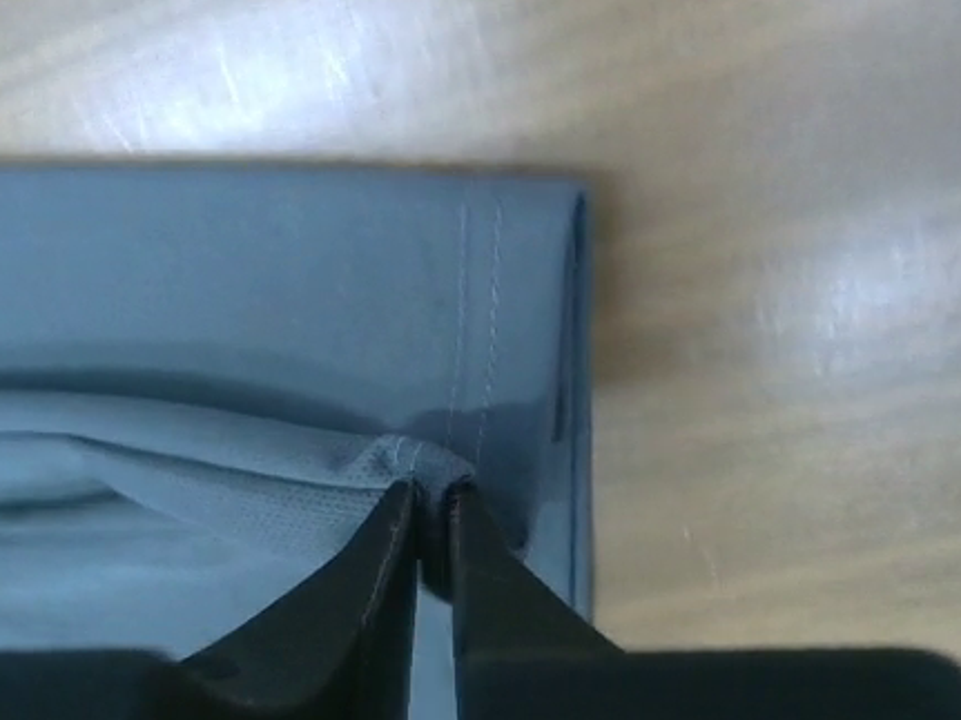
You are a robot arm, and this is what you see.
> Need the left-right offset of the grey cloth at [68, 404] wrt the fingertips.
left: 8.1 cm
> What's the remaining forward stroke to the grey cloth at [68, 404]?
3.9 cm
